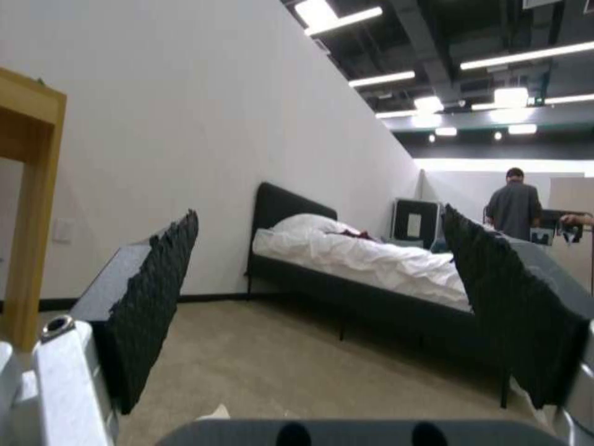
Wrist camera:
The camera is separated from the spot at (298, 103) by 3.2 m.
The camera is separated from the spot at (285, 109) by 3.0 m.
The camera is separated from the spot at (570, 94) by 6.1 m.
